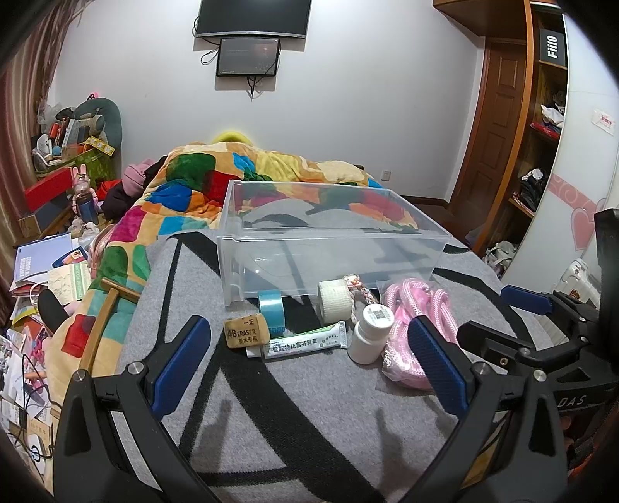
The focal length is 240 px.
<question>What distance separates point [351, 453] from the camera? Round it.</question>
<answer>11 cm from the camera.</answer>
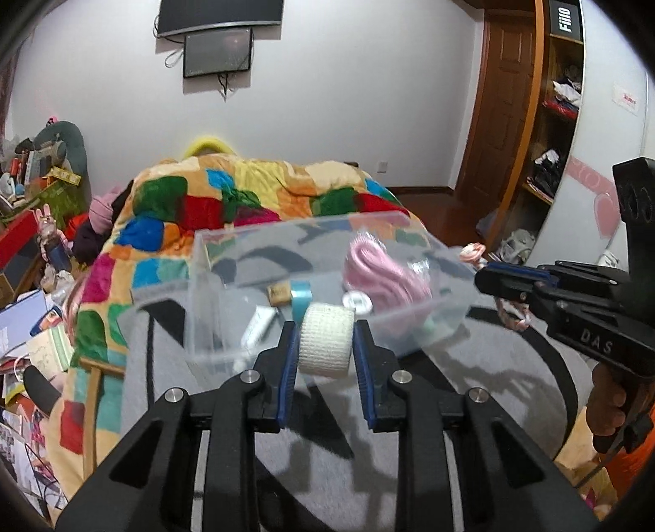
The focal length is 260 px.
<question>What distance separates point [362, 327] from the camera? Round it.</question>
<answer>12 cm from the camera.</answer>
